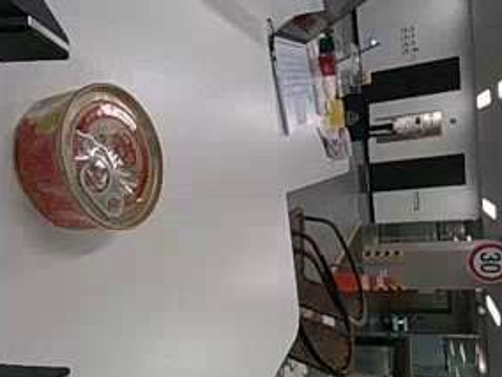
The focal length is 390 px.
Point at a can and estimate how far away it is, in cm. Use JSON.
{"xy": [91, 156], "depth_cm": 18.7}
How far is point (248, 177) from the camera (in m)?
0.45
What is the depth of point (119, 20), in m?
0.26
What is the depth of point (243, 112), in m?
0.45
